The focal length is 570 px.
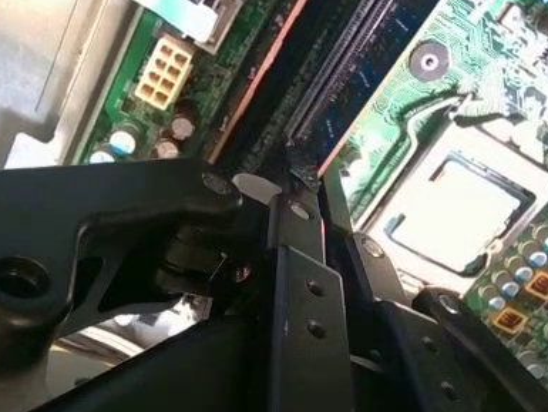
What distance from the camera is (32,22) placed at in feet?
0.593

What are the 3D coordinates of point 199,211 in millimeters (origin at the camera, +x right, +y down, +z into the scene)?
(-14, 1, 106)

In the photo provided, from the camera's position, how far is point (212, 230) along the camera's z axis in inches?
4.33

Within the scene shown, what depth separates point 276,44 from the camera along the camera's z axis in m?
0.134

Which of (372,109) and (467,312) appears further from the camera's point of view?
(372,109)

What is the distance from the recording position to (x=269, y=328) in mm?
82

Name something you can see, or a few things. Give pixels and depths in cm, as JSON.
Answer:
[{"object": "stick", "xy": [377, 60], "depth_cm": 14.8}]

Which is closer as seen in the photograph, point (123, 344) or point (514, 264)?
point (514, 264)

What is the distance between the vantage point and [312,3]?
0.506 feet

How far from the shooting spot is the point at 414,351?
91mm

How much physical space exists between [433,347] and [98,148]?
0.122 metres

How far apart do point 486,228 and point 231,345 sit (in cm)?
13.4

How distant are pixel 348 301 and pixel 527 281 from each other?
114 mm

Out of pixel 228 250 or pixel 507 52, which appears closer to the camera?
pixel 228 250

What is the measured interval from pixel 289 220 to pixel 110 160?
8.0 centimetres

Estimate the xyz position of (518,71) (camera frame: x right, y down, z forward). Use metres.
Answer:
(0.075, -0.041, 0.170)

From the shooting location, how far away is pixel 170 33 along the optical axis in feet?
0.507

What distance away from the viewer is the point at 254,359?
8.0cm
